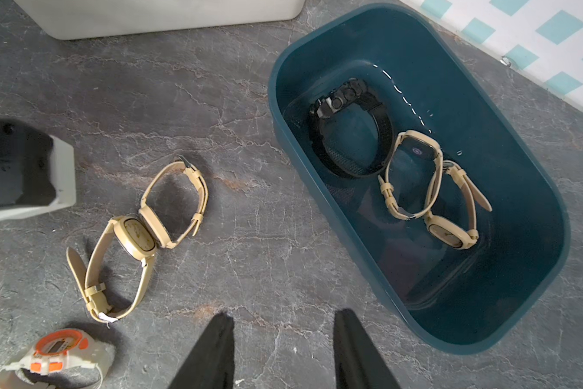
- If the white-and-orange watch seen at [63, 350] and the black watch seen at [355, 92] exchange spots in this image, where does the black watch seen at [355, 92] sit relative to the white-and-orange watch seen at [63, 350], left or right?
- Left
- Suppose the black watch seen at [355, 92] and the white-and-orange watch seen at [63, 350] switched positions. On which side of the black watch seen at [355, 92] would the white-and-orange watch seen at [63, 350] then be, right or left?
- Right
